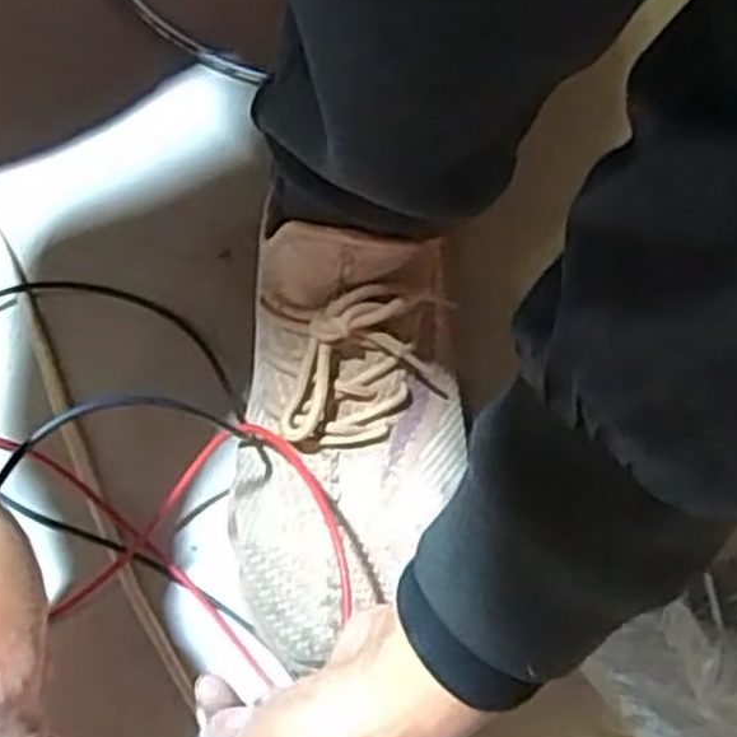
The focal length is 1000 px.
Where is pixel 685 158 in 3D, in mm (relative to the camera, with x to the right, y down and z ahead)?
(68, -45, 228)

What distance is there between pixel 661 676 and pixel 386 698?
10.7cm

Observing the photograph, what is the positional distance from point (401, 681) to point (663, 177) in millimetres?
163

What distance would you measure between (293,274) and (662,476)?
0.219 m

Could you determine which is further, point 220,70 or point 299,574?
point 220,70

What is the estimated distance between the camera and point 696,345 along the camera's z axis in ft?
0.735

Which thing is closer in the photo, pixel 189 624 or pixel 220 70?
pixel 189 624

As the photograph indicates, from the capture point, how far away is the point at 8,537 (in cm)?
29.5

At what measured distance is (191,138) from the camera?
1.931 ft

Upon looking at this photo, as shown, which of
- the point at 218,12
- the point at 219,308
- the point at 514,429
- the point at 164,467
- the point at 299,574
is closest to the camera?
the point at 514,429

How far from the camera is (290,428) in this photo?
0.415 metres

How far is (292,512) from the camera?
425mm

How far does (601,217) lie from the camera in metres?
0.252

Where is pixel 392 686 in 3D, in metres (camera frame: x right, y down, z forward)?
(0.007, 0.098, 0.300)

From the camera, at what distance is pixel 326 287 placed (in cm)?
41.3

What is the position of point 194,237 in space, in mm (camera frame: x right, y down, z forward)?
(-98, -72, 554)

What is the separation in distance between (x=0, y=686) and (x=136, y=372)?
0.239m

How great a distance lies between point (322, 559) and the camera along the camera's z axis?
0.421 m

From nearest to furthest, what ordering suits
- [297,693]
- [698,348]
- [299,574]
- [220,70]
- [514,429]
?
[698,348] < [514,429] < [297,693] < [299,574] < [220,70]

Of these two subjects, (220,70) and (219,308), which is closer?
(219,308)

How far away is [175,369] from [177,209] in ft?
0.341

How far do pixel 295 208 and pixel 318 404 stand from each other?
0.260 feet

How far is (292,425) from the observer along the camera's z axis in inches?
16.36
